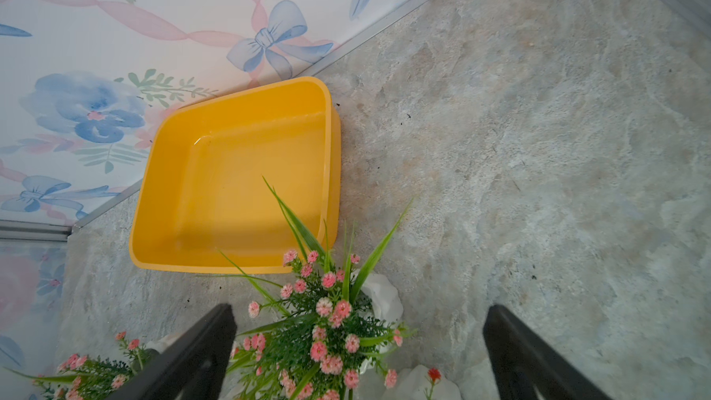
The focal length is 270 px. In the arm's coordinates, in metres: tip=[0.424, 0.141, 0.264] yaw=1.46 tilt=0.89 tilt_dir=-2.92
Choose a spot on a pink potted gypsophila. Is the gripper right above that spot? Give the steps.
Pink potted gypsophila: pixel (298, 360)
Where the gripper would land: (442, 288)
Gap right in the picture ~ -0.093 m
Gap up in the picture ~ -0.044 m
Picture right, in the arm's axes = (cos(yaw), sin(yaw)) = (cos(1.46), sin(1.46)) = (0.111, 0.994)
Picture up, in the arm's axes = (-sin(yaw), cos(yaw)) = (-0.994, 0.111)
Move = gap right * picture right + gap up * picture up = -0.093 * (0.111, 0.994) + (-0.044) * (-0.994, 0.111) = (0.033, -0.097) m
Target = tip + move = (0.424, 0.141) + (0.033, -0.097) = (0.457, 0.044) m
Length of the move = sqrt(0.033**2 + (-0.097)**2) = 0.102 m
Lined up (within 0.02 m)? 0.102 >= 0.02, so no
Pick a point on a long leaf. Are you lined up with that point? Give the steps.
Long leaf: pixel (359, 280)
Where the gripper would land: (442, 288)
Gap right in the picture ~ -0.055 m
Gap up in the picture ~ 0.010 m
Picture right, in the arm's axes = (cos(yaw), sin(yaw)) = (cos(1.46), sin(1.46)) = (0.111, 0.994)
Picture up, in the arm's axes = (-sin(yaw), cos(yaw)) = (-0.994, 0.111)
Move = gap right * picture right + gap up * picture up = -0.055 * (0.111, 0.994) + 0.010 * (-0.994, 0.111) = (-0.016, -0.054) m
Target = tip + move = (0.424, 0.141) + (-0.016, -0.054) = (0.408, 0.087) m
Length of the move = sqrt((-0.016)**2 + (-0.054)**2) = 0.056 m
Lined up (within 0.02 m)? 0.056 >= 0.02, so no
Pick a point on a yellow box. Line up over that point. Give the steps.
Yellow box: pixel (267, 131)
Where the gripper would land: (442, 288)
Gap right in the picture ~ -0.285 m
Gap up in the picture ~ 0.240 m
Picture right, in the arm's axes = (cos(yaw), sin(yaw)) = (cos(1.46), sin(1.46)) = (0.111, 0.994)
Picture up, in the arm's axes = (-sin(yaw), cos(yaw)) = (-0.994, 0.111)
Move = gap right * picture right + gap up * picture up = -0.285 * (0.111, 0.994) + 0.240 * (-0.994, 0.111) = (-0.270, -0.257) m
Target = tip + move = (0.424, 0.141) + (-0.270, -0.257) = (0.154, -0.116) m
Length of the move = sqrt((-0.270)**2 + (-0.257)**2) = 0.373 m
Lined up to begin with (within 0.02 m)? 0.373 >= 0.02, so no
